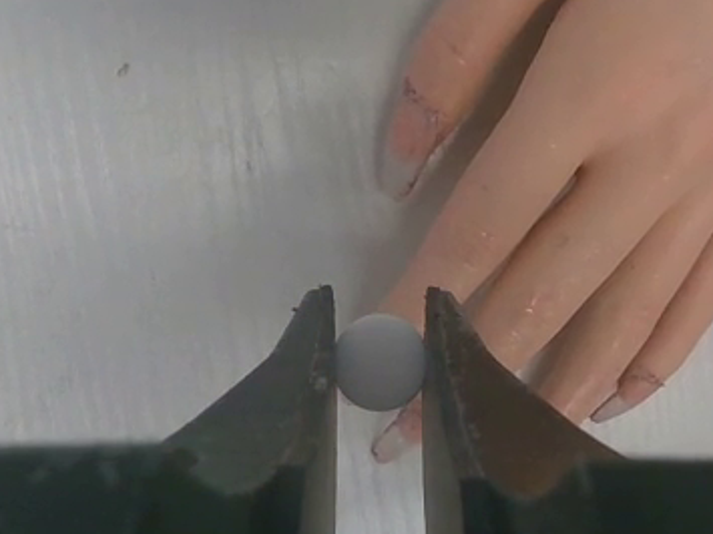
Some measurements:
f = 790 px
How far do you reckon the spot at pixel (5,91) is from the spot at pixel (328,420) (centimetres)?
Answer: about 13.4 cm
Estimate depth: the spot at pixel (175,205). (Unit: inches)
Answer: about 7.3 in
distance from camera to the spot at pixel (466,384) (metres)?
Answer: about 0.098 m
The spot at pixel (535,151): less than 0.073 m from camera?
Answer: no
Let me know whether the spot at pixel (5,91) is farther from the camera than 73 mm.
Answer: yes
